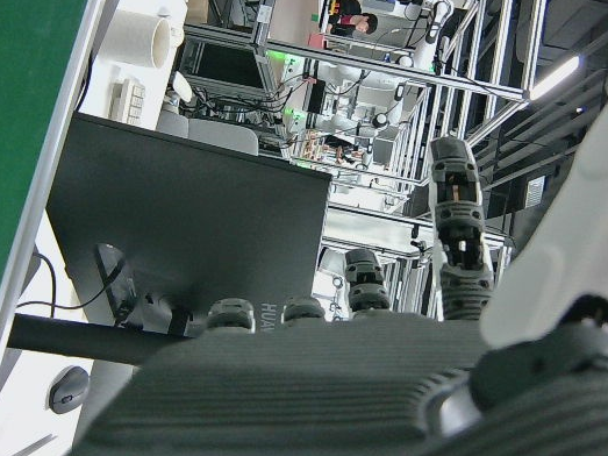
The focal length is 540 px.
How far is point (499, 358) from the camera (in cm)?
9.2
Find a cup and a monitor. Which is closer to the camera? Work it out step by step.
Cup: pixel (137, 38), depth ≈ 84.8 cm
Monitor: pixel (202, 222), depth ≈ 57.8 cm
Comparison: 57.8 < 84.8
Answer: monitor
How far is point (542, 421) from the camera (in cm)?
8.0
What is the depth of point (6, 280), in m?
0.24
